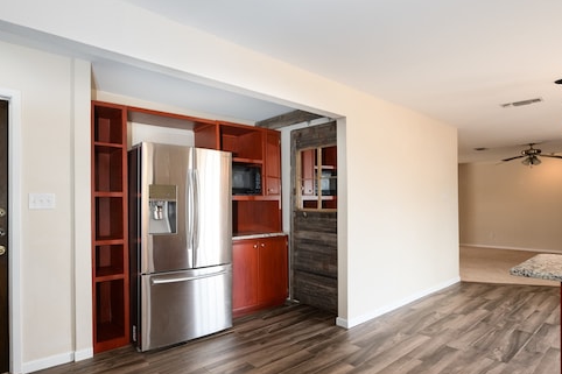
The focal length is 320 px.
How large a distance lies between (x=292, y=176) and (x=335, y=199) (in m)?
0.66

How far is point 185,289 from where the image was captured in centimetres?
288

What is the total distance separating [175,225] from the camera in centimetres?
287

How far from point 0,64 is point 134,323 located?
231 cm

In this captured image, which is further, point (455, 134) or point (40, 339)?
point (455, 134)

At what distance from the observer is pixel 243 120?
14.9ft

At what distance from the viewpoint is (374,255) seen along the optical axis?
12.2 feet

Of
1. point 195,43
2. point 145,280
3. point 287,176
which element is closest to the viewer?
point 195,43

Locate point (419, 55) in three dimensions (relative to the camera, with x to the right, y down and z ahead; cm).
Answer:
(110, -106, 274)

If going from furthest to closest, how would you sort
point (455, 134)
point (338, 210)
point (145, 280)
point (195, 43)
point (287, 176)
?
point (455, 134)
point (287, 176)
point (338, 210)
point (145, 280)
point (195, 43)

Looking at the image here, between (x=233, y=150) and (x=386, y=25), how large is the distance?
255 cm

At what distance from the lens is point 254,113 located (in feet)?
13.8

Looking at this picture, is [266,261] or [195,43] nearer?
[195,43]

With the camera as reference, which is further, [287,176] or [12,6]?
[287,176]

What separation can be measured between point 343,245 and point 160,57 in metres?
2.48

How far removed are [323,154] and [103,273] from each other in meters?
2.75

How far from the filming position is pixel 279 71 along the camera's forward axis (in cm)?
275

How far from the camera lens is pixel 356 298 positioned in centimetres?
343

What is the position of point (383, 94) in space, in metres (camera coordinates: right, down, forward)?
(1.13, -1.03, 3.75)

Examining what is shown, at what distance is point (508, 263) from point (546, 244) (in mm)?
2530

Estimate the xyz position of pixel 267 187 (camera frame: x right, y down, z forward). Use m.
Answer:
(-0.19, 0.01, 4.06)

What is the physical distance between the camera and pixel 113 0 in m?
1.82

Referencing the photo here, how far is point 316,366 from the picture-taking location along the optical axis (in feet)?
8.24
